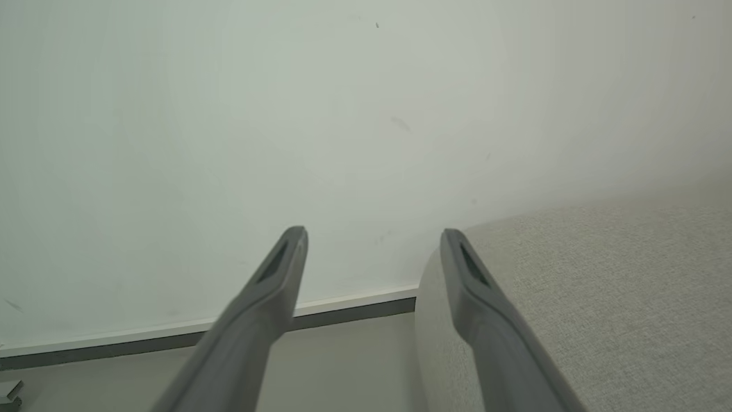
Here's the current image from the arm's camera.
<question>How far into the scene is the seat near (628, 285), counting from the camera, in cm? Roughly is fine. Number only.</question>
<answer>27</answer>
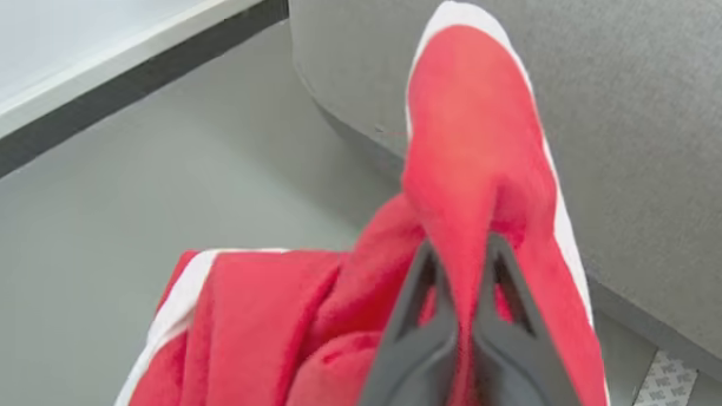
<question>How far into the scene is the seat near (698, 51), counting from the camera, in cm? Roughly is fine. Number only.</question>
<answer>30</answer>
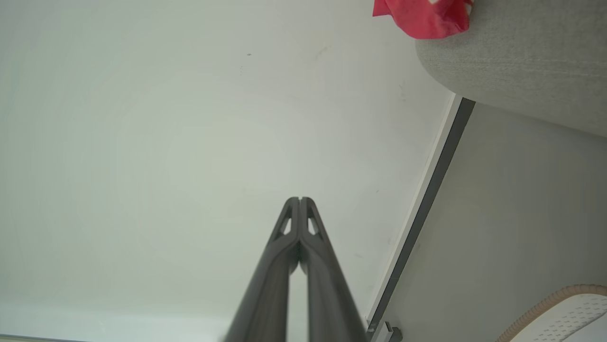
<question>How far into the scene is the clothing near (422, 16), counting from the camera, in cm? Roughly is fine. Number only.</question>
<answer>21</answer>
